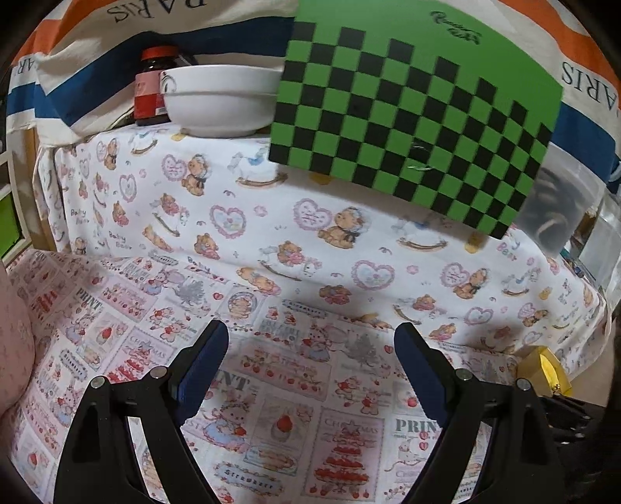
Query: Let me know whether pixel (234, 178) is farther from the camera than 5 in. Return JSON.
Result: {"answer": true}
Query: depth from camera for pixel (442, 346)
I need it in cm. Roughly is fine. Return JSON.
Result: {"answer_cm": 22}
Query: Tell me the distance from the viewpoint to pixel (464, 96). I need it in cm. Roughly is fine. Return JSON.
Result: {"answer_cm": 8}
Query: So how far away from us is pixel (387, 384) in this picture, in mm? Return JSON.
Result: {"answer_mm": 179}
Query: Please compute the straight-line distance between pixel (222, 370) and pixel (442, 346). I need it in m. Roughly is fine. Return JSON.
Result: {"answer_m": 0.22}
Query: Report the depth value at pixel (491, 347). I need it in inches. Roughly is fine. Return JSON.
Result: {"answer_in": 9}
